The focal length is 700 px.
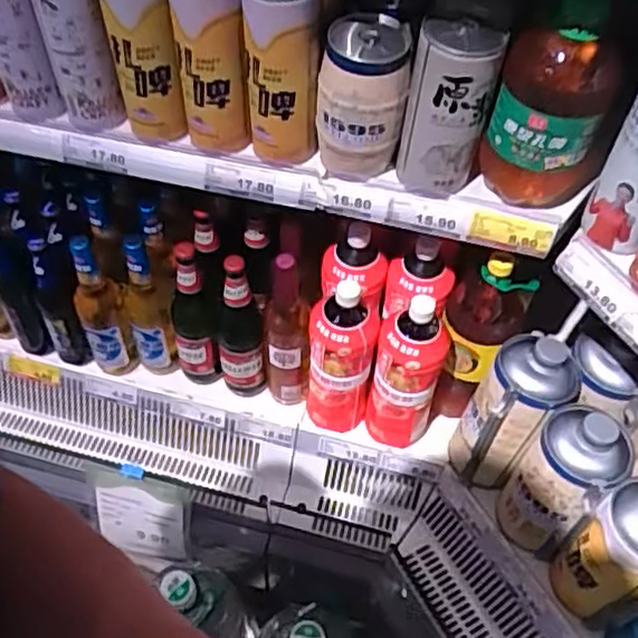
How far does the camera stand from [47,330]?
109.4 cm

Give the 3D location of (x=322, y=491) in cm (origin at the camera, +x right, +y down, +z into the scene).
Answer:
(0.5, 27.2, 111.3)

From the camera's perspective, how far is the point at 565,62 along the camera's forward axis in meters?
0.69

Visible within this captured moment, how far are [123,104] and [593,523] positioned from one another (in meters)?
0.75

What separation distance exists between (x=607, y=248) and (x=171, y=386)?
2.281 feet

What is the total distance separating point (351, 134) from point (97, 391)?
0.62 m

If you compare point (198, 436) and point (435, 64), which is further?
point (198, 436)

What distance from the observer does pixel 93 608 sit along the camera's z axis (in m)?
0.30

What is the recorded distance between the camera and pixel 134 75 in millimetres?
802

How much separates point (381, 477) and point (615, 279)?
0.49m

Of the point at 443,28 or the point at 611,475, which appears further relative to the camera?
the point at 611,475

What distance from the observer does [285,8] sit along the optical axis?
2.285ft

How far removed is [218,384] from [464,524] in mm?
428

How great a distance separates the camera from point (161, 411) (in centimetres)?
111.8

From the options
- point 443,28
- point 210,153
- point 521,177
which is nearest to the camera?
point 443,28

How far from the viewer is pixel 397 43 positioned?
750 millimetres

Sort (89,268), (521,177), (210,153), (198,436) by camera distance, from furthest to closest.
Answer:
(198,436), (89,268), (210,153), (521,177)

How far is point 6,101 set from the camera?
88.8cm

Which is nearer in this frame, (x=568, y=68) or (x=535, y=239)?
(x=568, y=68)

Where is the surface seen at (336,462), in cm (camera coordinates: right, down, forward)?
(2.7, 22.2, 108.9)

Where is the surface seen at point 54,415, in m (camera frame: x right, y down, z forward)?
(-0.446, 0.162, 1.166)

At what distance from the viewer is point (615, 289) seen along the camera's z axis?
0.75m

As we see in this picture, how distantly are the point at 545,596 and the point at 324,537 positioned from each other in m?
0.31
